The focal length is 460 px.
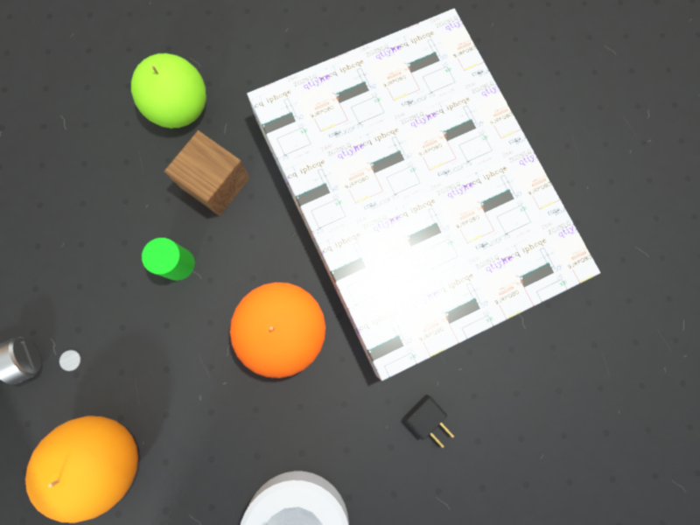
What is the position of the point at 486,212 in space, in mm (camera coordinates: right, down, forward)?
(121, -45, 405)

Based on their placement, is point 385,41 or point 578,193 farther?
point 578,193

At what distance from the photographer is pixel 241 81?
1.553 feet

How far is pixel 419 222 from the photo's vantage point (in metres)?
0.402

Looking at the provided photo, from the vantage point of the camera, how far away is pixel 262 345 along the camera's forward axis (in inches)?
14.19

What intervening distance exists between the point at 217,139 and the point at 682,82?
1.630 feet

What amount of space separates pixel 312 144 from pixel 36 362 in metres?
0.316

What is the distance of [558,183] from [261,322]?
12.95 inches

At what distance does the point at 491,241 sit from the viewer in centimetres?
40.1

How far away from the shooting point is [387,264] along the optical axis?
0.395 meters

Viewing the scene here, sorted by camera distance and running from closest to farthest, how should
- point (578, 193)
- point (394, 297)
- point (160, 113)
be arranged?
point (394, 297), point (160, 113), point (578, 193)

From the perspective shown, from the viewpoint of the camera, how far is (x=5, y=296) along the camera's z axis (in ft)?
1.412

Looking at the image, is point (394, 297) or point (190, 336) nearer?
point (394, 297)

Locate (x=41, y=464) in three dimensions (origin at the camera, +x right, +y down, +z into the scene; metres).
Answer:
(-0.232, 0.151, 0.344)

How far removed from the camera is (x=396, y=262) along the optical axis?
0.395 m

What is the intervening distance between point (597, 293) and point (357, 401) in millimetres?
258

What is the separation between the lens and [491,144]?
0.416 metres

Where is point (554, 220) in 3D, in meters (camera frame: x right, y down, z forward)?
(0.181, -0.038, 0.406)

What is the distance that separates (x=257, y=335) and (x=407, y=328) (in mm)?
124

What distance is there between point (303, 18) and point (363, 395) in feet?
1.290

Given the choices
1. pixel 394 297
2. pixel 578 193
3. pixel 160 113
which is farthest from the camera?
pixel 578 193

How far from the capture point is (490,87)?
42.5cm
